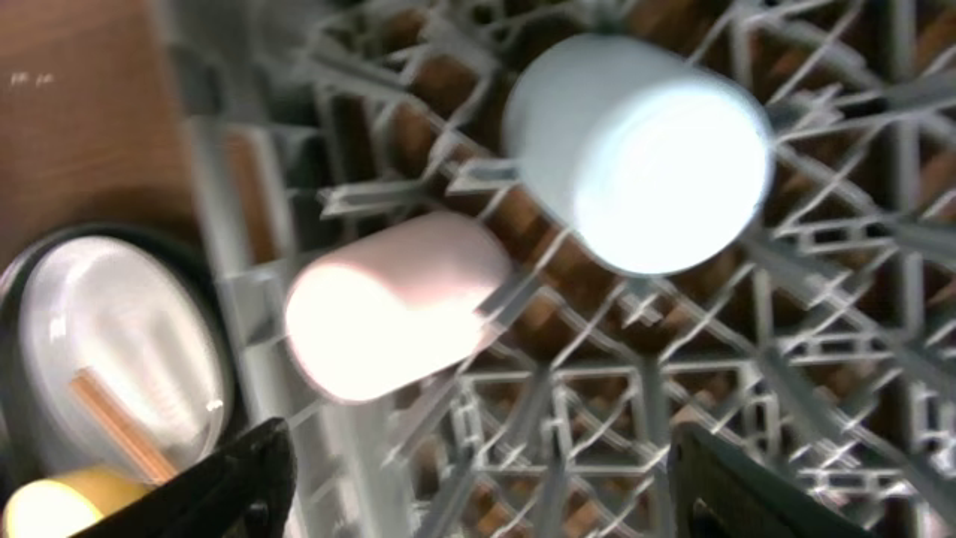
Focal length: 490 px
How far in front of the tool tip does the grey dishwasher rack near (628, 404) sit along the gripper's pointing direction, ignoring sideways offset (cm)? Round it.
=> 13 centimetres.
What advance is still needed to bring the fingertips level with the blue cup near (643, 147) (cm)? Round it.
=> 6 centimetres.
How much should the hand move in the plane at right angles to the fingers to point right at the blue cup near (643, 147) (cm)? Round it.
=> 4 centimetres right; 5 centimetres up.
How far forward is the pink cup near (392, 305), measured from the fingertips along where the gripper points (cm)? Round it.
=> 8 centimetres.
Say whether the grey dishwasher rack is left of the gripper. (yes/no)
=> No.
Would you need to slide right to line up with the pink cup near (392, 305)? (yes/no)
=> No.
